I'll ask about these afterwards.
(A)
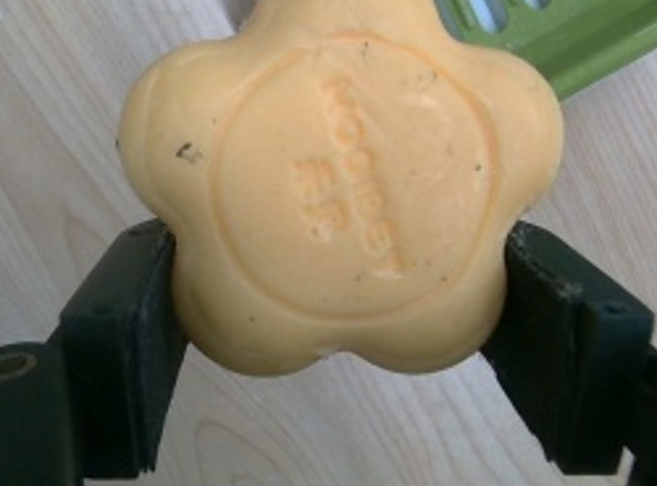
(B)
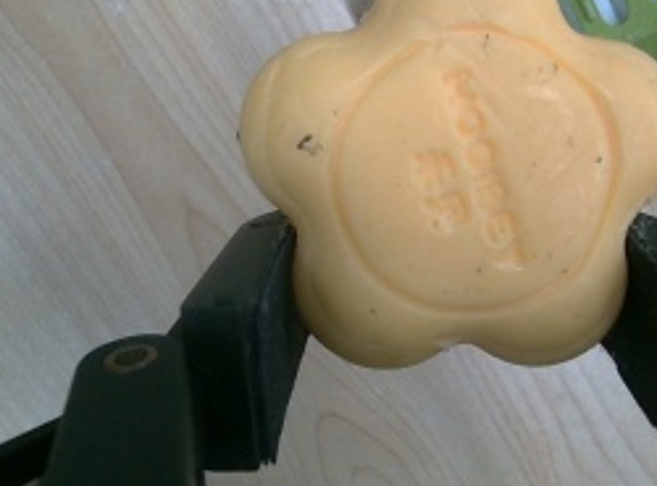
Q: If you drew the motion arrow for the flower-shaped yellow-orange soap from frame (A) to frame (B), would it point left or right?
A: Right
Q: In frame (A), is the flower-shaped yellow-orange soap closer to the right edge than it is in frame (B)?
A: No
